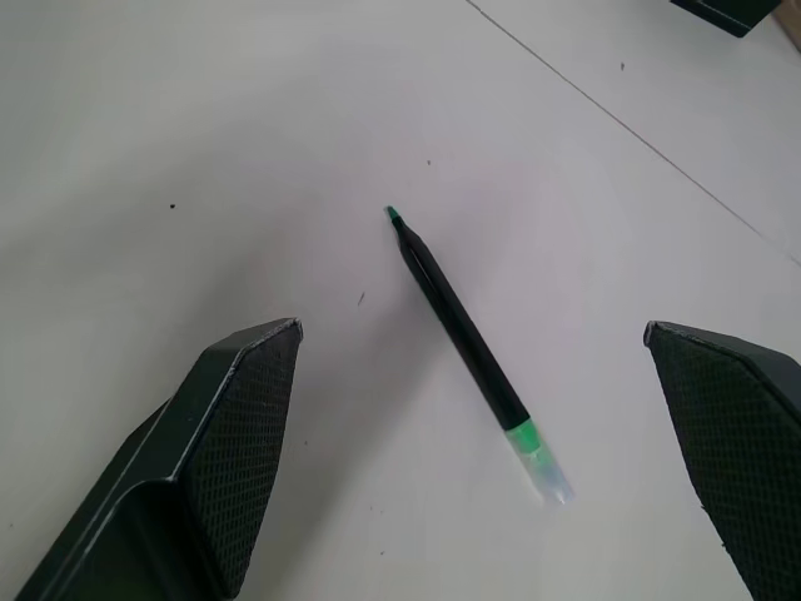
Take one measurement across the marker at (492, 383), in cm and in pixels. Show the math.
Actual size ≈ 12.3 cm
Edges: (389, 207), (563, 504)
Apparent size = √((563 - 389)² + (504 - 207)²) = 344 px
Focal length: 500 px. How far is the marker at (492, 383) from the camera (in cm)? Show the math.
Depth = focal length × actual size / apparent size = 500 × 12.3 / 344 = 17.9 cm
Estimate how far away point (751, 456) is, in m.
0.069
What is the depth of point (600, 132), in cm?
27.2
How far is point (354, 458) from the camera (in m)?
0.149
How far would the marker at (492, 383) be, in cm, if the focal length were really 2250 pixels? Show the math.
Depth = focal length × actual size / apparent size = 2250 × 12.3 / 344 = 80.5 cm
